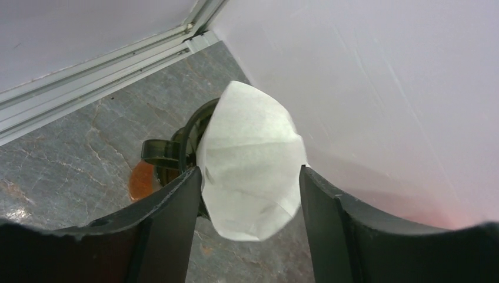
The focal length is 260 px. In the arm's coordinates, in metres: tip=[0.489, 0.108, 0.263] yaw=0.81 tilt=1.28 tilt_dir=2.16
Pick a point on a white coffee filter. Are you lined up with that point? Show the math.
White coffee filter: at (250, 160)
Going straight down, the gripper lands at: (230, 179)
Gap right in the image: about 0.010 m
Gap up in the image: about 0.012 m
Image right, in the arm's axes = (cos(yaw), sin(yaw)) = (cos(0.81), sin(0.81)) = (0.689, 0.724)
Image up, in the arm's axes = (-sin(yaw), cos(yaw)) = (-0.724, 0.689)
Move = gap right * image right + gap up * image up = 0.010 * (0.689, 0.724) + 0.012 * (-0.724, 0.689) = (-0.002, 0.016) m
New position = tip + move = (0.489, 0.108) + (-0.002, 0.016) = (0.487, 0.124) m
Length of the move = sqrt((-0.002)^2 + 0.016^2) = 0.016 m
Lined up (within 0.02 m)? 0.016 < 0.02, so yes
